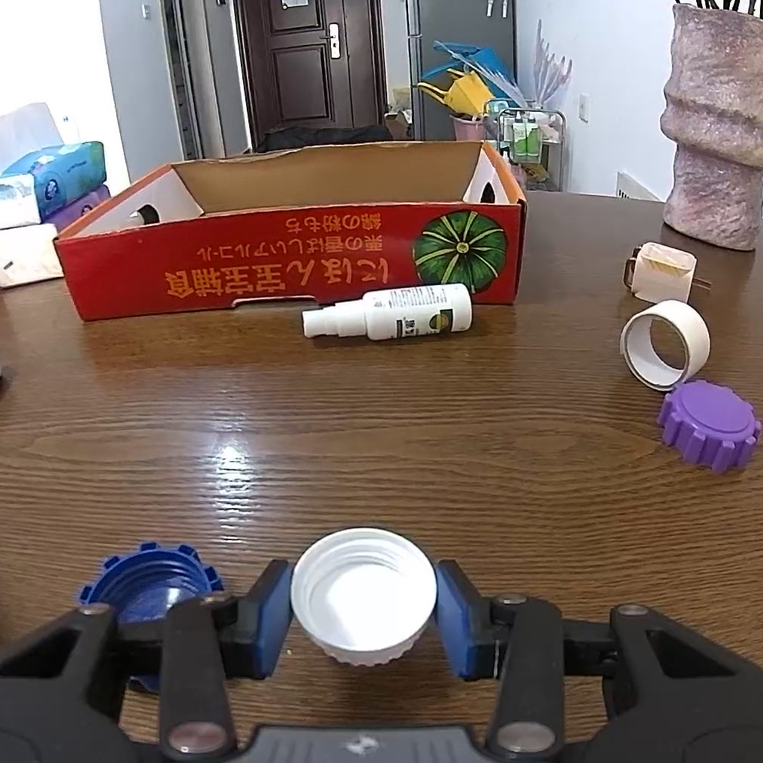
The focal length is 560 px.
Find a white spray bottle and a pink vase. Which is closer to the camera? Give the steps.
White spray bottle: pixel (401, 313), depth ~ 31.1 cm
Pink vase: pixel (727, 141), depth ~ 37.2 cm
Depths: 31.1 < 37.2
Closer: white spray bottle
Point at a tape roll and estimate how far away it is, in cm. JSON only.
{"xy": [663, 355], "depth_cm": 30.0}
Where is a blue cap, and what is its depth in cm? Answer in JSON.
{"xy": [153, 587], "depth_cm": 19.2}
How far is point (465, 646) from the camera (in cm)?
9.7
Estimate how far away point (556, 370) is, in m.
0.30
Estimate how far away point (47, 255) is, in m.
0.46
